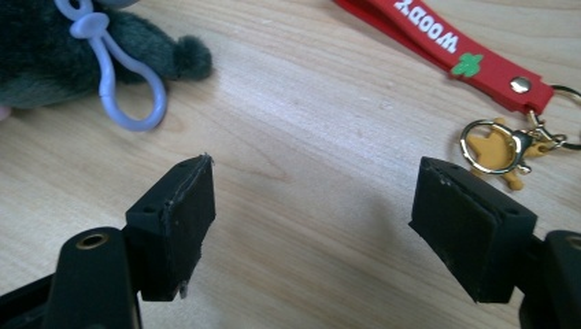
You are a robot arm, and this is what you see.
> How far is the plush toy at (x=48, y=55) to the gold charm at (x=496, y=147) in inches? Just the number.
6.4
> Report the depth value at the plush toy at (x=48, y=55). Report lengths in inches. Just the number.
3.6
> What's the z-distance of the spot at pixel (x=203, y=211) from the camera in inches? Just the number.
3.4
